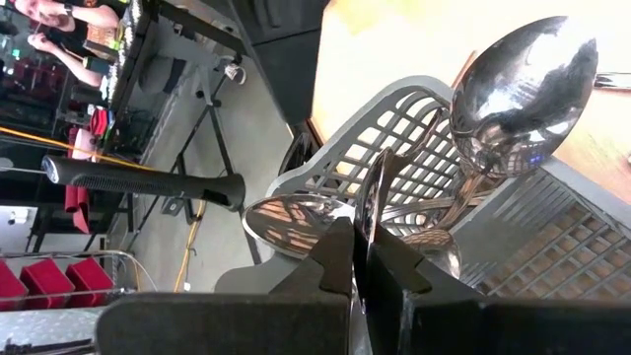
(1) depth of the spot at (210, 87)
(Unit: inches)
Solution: 99.5 inches.
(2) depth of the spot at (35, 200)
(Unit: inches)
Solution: 119.3 inches.
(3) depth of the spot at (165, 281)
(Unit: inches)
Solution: 108.9 inches.
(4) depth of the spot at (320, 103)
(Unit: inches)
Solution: 15.0 inches.
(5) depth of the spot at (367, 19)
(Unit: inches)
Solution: 13.6 inches.
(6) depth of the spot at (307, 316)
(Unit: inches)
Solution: 1.3 inches.
